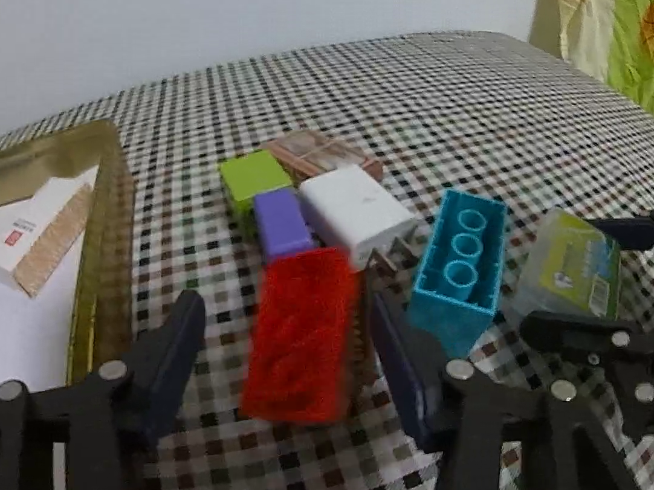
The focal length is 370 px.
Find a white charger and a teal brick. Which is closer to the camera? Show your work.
White charger: at (352, 208), depth ≈ 16.1 cm
Teal brick: at (460, 269), depth ≈ 12.7 cm
Depths: 12.7 < 16.1
Closer to the camera: teal brick
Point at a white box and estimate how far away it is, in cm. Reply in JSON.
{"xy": [36, 238], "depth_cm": 17.1}
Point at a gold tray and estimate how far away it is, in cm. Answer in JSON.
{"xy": [97, 227], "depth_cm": 15.0}
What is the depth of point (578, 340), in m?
0.080
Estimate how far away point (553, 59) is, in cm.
42.7
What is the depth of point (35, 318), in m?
0.160
